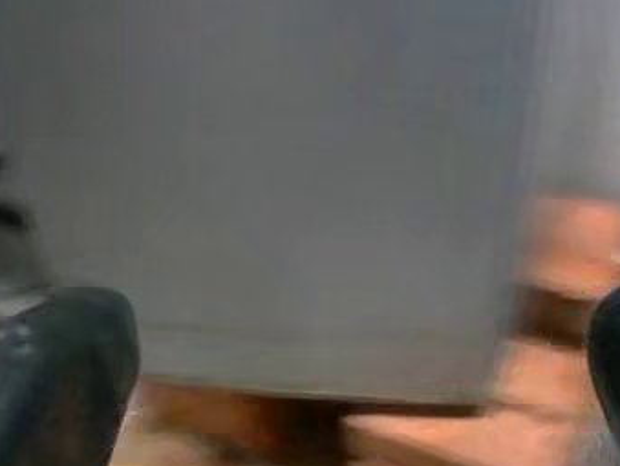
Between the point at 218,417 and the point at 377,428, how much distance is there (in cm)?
21.2

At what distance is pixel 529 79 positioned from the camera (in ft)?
1.819

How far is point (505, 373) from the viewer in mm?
796

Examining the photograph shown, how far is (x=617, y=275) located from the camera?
3.002ft

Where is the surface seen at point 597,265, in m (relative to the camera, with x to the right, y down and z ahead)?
(0.361, 0.042, 0.928)

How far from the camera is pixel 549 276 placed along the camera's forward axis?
0.922 m

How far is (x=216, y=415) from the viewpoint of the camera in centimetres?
90.2

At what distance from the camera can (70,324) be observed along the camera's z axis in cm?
8.3

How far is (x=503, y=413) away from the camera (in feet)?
2.629

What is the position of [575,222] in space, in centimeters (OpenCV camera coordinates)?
(35.4, -1.4, 98.9)

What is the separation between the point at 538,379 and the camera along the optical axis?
0.829 metres

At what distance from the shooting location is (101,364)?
8.6 cm

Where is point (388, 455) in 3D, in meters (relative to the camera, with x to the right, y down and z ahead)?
(0.086, 0.245, 0.800)
